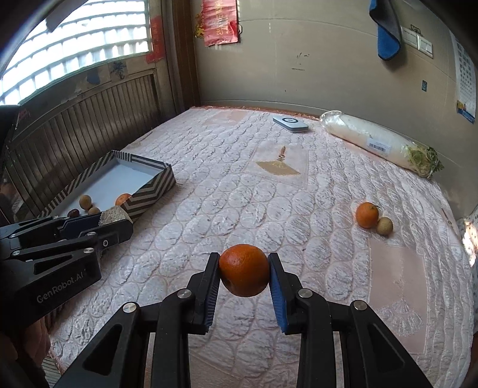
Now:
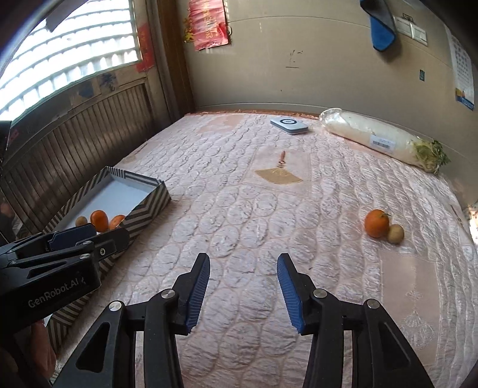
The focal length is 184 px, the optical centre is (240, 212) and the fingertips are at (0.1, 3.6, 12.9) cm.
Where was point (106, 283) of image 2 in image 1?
[108, 257]
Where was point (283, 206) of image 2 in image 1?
[280, 194]
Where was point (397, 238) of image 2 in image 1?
[386, 229]
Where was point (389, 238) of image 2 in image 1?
[378, 229]
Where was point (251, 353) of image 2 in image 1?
[247, 325]
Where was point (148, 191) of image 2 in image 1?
[154, 174]
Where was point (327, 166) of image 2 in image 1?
[324, 163]
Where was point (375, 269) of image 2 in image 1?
[364, 256]
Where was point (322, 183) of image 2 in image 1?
[318, 177]
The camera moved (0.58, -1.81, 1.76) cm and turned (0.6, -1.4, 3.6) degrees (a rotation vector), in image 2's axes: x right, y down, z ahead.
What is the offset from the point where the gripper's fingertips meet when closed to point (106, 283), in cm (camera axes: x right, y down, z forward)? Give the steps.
In image 1: (108, 257)
Lens distortion: too large to triangulate
Estimated depth: about 17.1 cm
Right of the camera: about -16.5 cm
Down from the camera: about 8.9 cm
Offset = (right, down, depth) - fingertips = (-16.5, 8.9, 17.1) - (0.1, 3.6, 12.9) = (-16.6, 5.3, 4.2) cm
Between the fingers? no
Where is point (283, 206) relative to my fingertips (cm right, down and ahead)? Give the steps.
In image 1: (280, 194)
Lens distortion: small
Without the rotation = (280, 194) rotated by (-0.6, 1.4, -3.6) degrees = (284, 193)
Shift in y = 193 - 206 = -13 px
Pixels from centre = 193 - 212 = -19 px
Depth = (focal length * move down - pixels from centre * move ahead) / shift = (184 * (-1.81) - (-19) * 1.76) / (-13) = (-333.04 - (-33.44)) / (-13) = -299.6 / (-13) = 23.0 cm
Right of the camera = (x - centre x) * depth / focal length = (283 - 240) * 23.0 / 184 = 5.4 cm
Down from the camera = (y - centre y) * depth / focal length = (206 - 212) * 23.0 / 184 = -0.8 cm
Offset = (right, down, depth) - fingertips = (5.4, -0.8, 23.0) - (0.1, 3.6, 12.9) = (5.3, -4.4, 10.1) cm
Between the fingers? no
